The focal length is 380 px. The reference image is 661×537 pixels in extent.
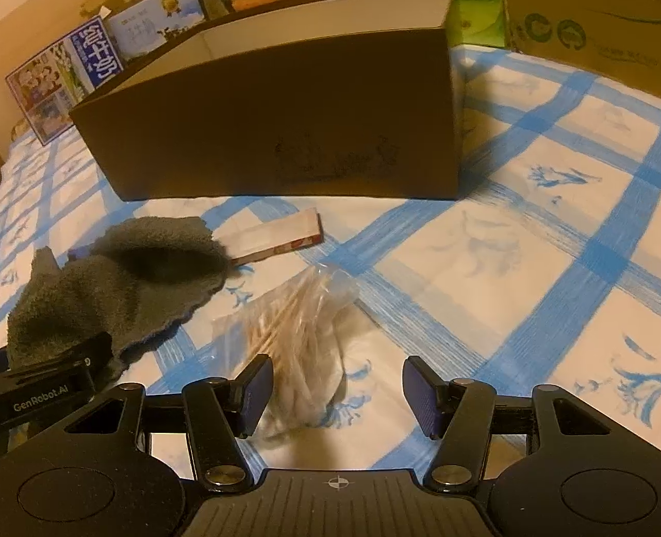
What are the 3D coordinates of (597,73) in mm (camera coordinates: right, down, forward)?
(316, -233, 333)

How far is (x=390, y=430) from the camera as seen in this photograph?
0.522 ft

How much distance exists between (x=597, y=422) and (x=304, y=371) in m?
0.124

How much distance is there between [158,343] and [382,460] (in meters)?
0.155

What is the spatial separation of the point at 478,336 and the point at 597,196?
0.469 ft

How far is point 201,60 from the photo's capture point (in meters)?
0.446

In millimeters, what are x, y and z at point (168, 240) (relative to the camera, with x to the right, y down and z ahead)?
(-103, -18, 231)

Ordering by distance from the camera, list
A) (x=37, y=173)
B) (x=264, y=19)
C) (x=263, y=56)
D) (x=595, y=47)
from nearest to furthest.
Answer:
(x=263, y=56)
(x=595, y=47)
(x=264, y=19)
(x=37, y=173)

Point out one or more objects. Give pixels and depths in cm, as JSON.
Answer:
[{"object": "checked bedsheet", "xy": [570, 275], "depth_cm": 18.4}, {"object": "thin flat packet", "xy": [282, 235], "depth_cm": 25.3}, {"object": "brown cardboard box", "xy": [288, 122], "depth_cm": 23.8}]

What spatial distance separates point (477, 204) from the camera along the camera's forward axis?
23.8 centimetres

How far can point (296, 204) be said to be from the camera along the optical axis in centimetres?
28.1

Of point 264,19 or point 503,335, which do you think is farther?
point 264,19

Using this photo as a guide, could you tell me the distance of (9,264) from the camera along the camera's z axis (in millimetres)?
367

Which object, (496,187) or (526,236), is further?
(496,187)

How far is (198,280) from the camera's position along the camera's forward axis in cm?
24.7

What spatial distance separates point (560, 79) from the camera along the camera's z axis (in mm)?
327

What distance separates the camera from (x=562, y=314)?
171 millimetres

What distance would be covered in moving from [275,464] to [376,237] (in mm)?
147
